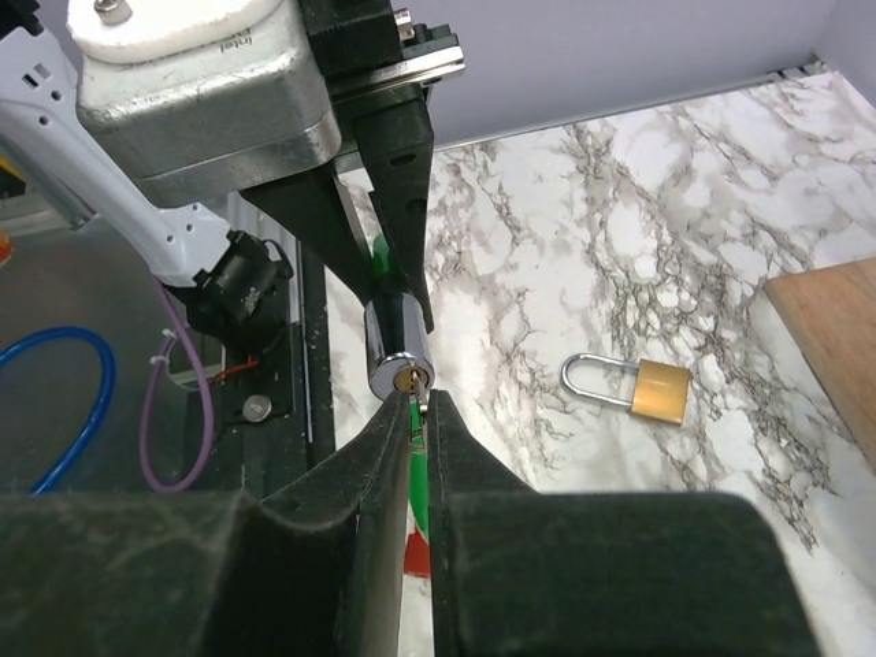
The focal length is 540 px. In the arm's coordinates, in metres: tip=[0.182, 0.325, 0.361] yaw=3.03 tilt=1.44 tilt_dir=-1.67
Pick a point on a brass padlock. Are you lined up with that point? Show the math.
Brass padlock: at (661, 383)
Spot straight below the gripper: (475, 581)
Gap right in the image ≈ 0.178 m
Gap up in the image ≈ 0.161 m
Image right, in the arm's axes = (cos(yaw), sin(yaw)) = (cos(3.03), sin(3.03)) = (-0.994, 0.111)
Image up, in the arm's axes = (-sin(yaw), cos(yaw)) = (-0.111, -0.994)
Move = gap right × image right + gap up × image up = 0.178 × (-0.994, 0.111) + 0.161 × (-0.111, -0.994) = (-0.195, -0.140) m
New position = tip + move = (0.182, 0.325) + (-0.195, -0.140) = (-0.013, 0.185) m
Length of the move = √((-0.195)² + (-0.140)²) = 0.240 m
Lined up (within 0.02 m)? 0.240 ≥ 0.02, so no
